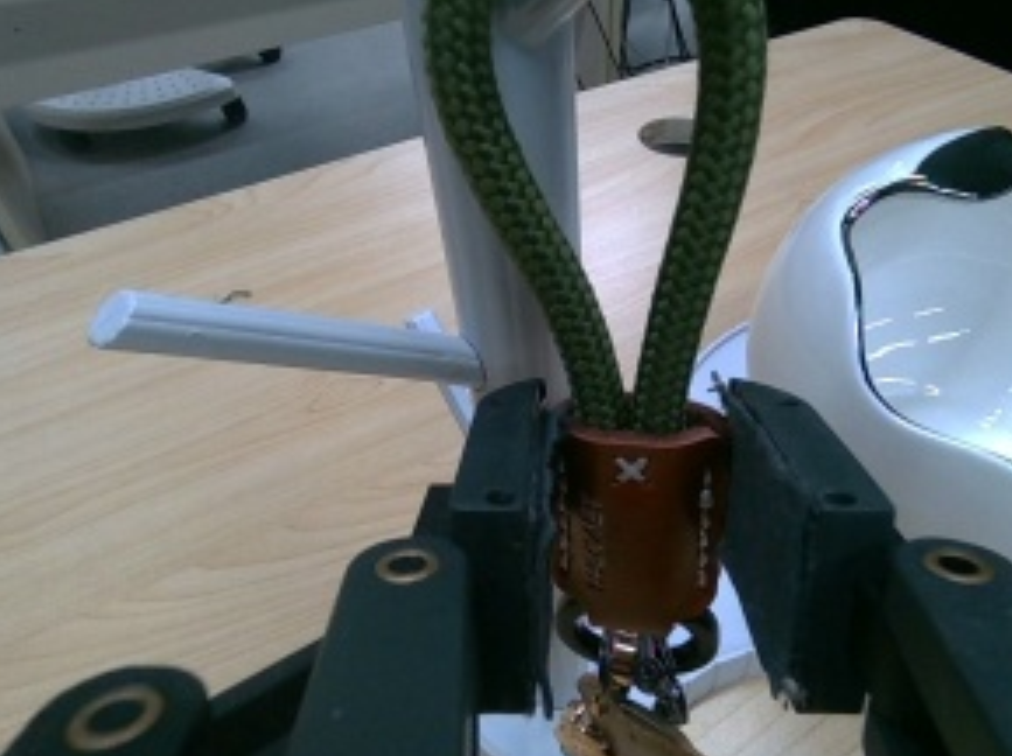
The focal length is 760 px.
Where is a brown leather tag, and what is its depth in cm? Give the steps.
Pixel: (646, 481)
Edges: (640, 435), (640, 631)
Apparent size = 631 − 435 = 196 px
Actual size ≈ 2.5 cm
Depth = focal length × actual size / apparent size = 760 × 2.5 / 196 = 9.7 cm
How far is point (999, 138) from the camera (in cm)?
20.5
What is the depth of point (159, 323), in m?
0.08
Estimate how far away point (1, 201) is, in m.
1.25
